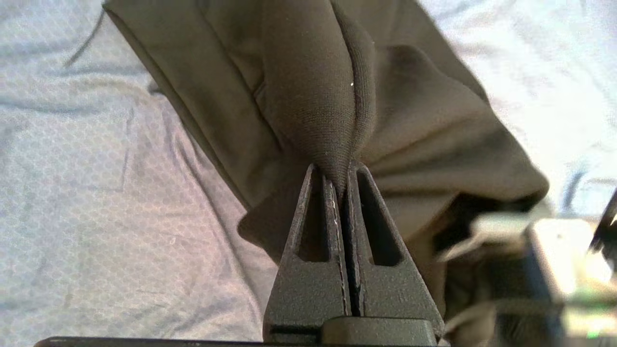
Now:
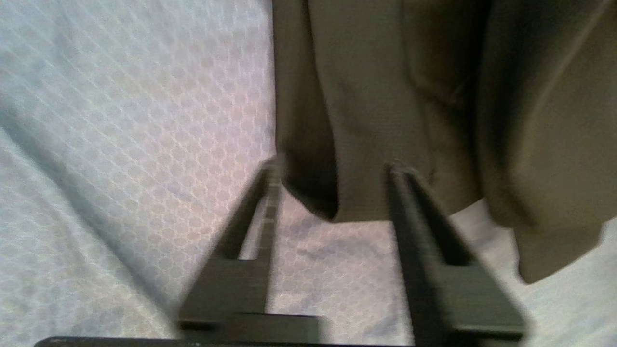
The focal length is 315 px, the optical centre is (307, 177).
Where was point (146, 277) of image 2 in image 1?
[251, 286]
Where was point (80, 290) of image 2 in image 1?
[220, 290]
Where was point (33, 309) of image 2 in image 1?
[198, 297]
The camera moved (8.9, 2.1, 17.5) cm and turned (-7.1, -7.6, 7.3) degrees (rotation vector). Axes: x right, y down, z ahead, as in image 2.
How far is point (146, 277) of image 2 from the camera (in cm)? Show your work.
Same point in image 1: (251, 286)
Lens distortion: small
Corrected for the turn = (251, 286) rotated by (7.1, 7.6, -7.3) degrees = (306, 246)
Shift in x = 306 − 146 = 160 px
Pixels from centre = 306 − 307 = -1 px
Depth = (focal length × move right − pixels from centre × move ahead) / shift = (315 × 8.9 − (-1) × 17.5) / 160 = (2803.5 − (-17.5)) / 160 = 2821 / 160 = 17.6 cm
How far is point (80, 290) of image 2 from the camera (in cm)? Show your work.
Same point in image 1: (220, 290)
Lens distortion: small
Corrected for the turn = (220, 290) rotated by (7.1, 7.6, -7.3) degrees = (277, 252)
Shift in x = 277 − 80 = 197 px
Pixels from centre = 277 − 307 = -30 px
Depth = (focal length × move right − pixels from centre × move ahead) / shift = (315 × 8.9 − (-30) × 17.5) / 197 = (2803.5 − (-525)) / 197 = 3328.5 / 197 = 16.9 cm
